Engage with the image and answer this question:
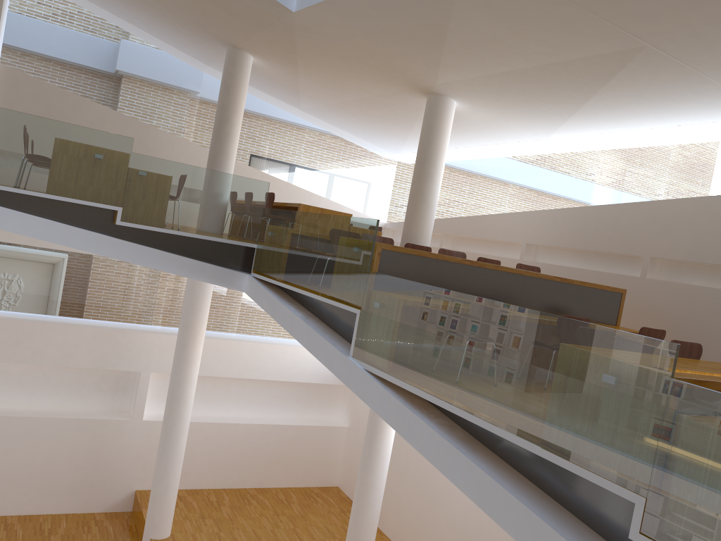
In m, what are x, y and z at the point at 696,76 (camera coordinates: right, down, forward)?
(3.23, -1.87, 6.01)

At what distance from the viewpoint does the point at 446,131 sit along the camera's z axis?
8895 mm

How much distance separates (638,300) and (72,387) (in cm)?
961

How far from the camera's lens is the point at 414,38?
7.04 m

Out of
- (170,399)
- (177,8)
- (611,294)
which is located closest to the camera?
(611,294)

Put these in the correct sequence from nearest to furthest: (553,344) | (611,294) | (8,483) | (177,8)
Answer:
(553,344)
(611,294)
(177,8)
(8,483)

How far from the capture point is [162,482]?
32.9 feet

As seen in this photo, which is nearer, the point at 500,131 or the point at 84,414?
the point at 500,131

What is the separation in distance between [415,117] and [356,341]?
19.3 ft

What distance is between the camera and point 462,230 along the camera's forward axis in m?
11.0

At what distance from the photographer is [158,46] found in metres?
11.2

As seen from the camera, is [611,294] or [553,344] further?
[611,294]

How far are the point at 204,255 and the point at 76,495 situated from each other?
21.2ft

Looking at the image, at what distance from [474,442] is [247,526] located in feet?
26.4

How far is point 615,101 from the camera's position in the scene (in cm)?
717

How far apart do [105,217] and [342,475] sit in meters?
8.60

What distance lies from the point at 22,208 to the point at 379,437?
18.0ft

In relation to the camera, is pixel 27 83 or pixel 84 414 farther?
pixel 84 414

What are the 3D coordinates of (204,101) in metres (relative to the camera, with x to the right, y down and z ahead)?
(-2.92, -3.17, 11.68)

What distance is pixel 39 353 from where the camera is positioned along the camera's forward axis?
35.1ft

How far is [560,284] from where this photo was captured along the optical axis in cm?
645

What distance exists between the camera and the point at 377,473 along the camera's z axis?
9.03m

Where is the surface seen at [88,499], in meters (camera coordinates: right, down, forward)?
(-4.94, 4.15, 11.33)
